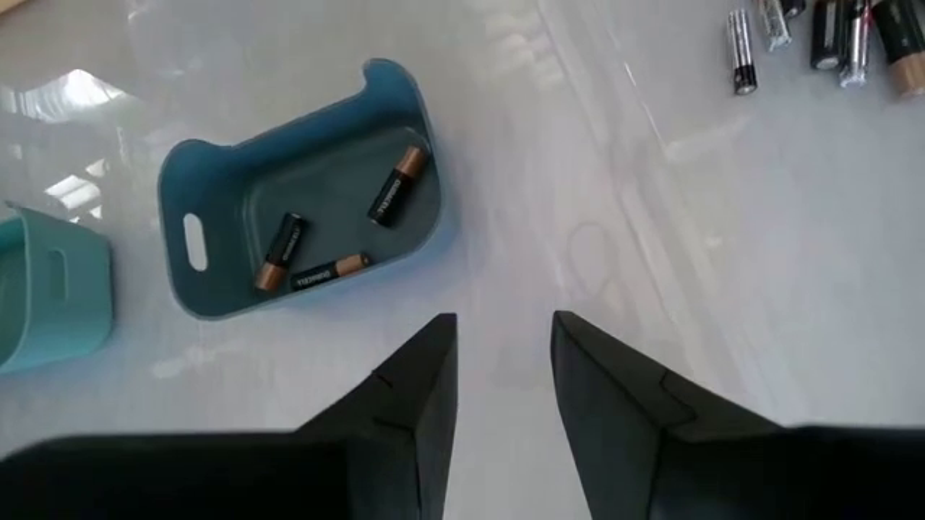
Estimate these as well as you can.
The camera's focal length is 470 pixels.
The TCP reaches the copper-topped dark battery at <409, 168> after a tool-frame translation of 4.0cm to the left, 1.0cm up and 17.4cm forward.
